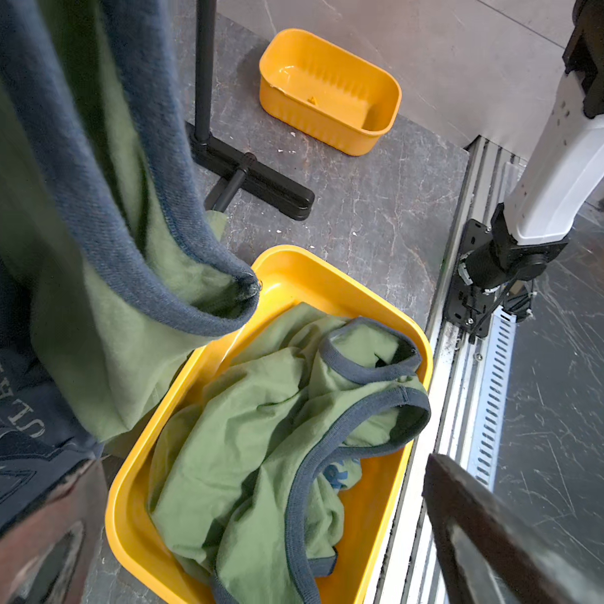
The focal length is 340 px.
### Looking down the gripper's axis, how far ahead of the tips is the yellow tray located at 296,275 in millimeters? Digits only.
357

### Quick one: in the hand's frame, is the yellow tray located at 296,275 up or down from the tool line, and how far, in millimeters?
down by 105

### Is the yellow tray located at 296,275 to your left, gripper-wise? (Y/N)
N.

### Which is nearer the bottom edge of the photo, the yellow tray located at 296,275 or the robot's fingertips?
The robot's fingertips.

